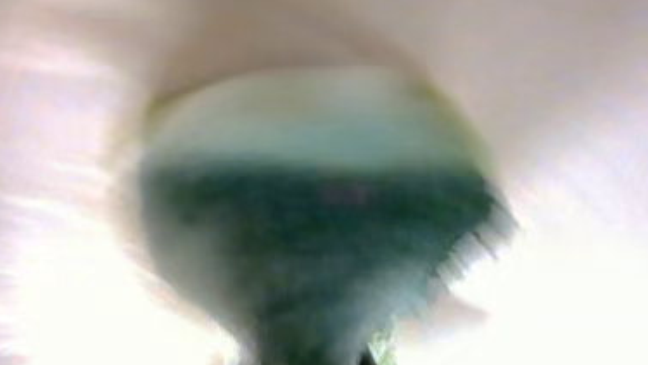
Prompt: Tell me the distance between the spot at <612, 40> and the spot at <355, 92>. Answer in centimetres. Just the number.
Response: 4.4

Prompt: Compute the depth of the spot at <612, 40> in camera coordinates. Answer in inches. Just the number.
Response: 3.6

